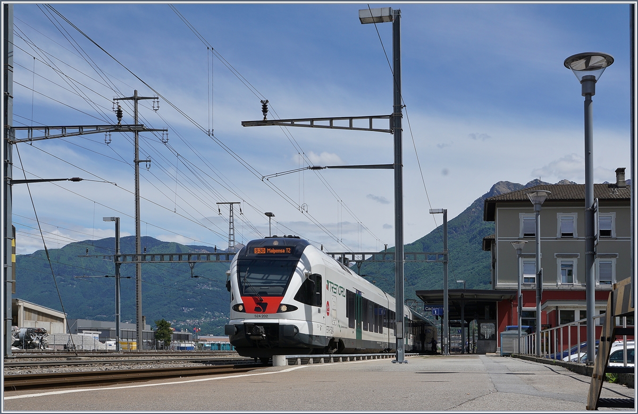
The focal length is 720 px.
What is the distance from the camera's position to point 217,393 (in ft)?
26.3

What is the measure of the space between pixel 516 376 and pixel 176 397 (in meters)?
6.42

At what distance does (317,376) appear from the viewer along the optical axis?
11.5m

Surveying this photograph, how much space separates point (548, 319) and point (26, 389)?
4425 centimetres

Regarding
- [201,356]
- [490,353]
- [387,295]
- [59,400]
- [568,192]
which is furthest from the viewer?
[568,192]

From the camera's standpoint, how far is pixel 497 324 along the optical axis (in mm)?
52938

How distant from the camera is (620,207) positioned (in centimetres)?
5319

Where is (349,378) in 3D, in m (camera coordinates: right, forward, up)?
(0.46, 10.87, -2.60)

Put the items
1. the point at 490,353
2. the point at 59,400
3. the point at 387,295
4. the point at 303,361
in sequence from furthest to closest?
the point at 490,353
the point at 387,295
the point at 303,361
the point at 59,400

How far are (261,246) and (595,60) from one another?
10209 mm

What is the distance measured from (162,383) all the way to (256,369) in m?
6.12

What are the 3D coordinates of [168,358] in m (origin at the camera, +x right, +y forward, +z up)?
(-5.20, 24.84, -5.24)

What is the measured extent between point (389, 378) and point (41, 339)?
41357 mm

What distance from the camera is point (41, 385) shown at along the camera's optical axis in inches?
384

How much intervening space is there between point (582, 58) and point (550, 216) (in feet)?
141

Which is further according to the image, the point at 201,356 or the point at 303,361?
the point at 201,356

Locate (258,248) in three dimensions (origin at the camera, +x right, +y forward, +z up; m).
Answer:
(-1.68, 20.02, -1.17)

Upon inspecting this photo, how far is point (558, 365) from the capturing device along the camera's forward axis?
54.9 feet

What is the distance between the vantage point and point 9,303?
17734 millimetres

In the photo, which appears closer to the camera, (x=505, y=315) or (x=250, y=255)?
(x=250, y=255)

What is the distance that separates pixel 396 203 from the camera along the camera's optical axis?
19.9 metres

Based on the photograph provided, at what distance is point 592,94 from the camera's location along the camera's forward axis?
1393 centimetres
